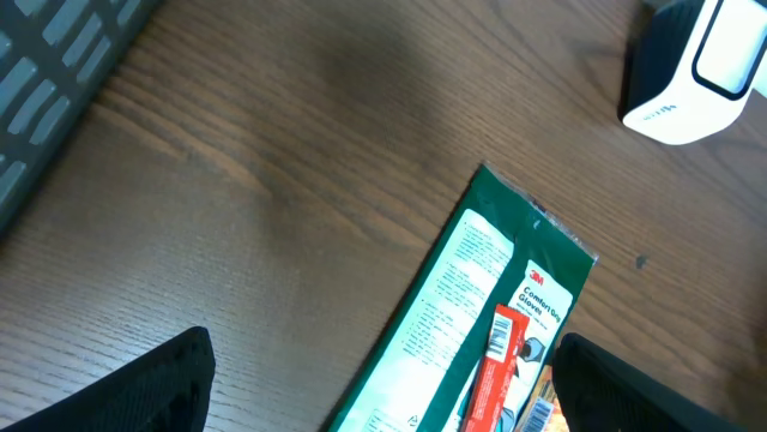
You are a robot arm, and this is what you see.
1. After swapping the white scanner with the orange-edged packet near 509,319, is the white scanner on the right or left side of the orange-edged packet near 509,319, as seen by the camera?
left
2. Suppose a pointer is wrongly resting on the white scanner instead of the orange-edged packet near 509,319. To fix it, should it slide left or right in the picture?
left
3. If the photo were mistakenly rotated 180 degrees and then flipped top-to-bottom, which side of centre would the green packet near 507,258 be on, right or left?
left
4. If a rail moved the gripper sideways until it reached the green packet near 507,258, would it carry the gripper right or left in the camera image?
right
